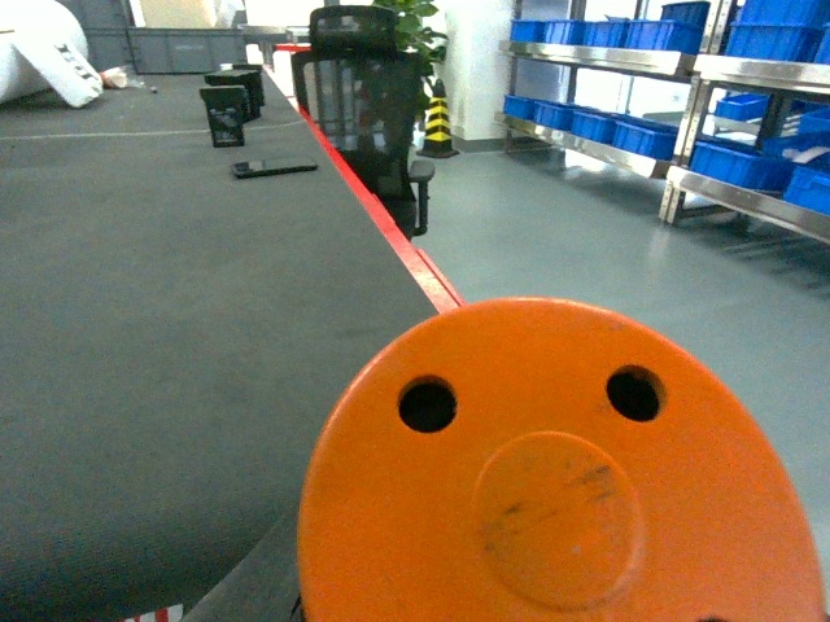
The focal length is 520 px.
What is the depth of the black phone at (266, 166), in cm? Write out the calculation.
Actual span ≈ 16.3 cm
Endpoints: (232, 170), (313, 161)
Apparent span = √((313 - 232)² + (170 - 161)²) = 81 px
Depth = focal length · actual span / apparent span = 520 · 16.3 / 81 = 104.6 cm
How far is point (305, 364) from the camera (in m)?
0.489
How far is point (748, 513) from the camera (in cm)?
7.0
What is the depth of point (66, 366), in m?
0.479
